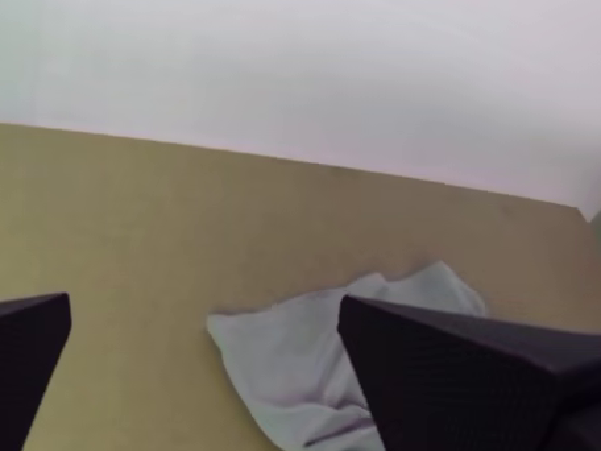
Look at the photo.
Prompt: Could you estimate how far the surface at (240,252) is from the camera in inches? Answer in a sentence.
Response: Seen from the camera, the surface at (240,252) lies at a depth of 17 in.

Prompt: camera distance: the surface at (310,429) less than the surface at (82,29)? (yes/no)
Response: Yes.

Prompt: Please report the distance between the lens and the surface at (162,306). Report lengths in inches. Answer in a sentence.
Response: The range from the camera to the surface at (162,306) is 14 in.

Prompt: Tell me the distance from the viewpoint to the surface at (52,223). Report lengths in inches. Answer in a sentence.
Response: Relative to the camera, the surface at (52,223) sits at a depth of 14 in.

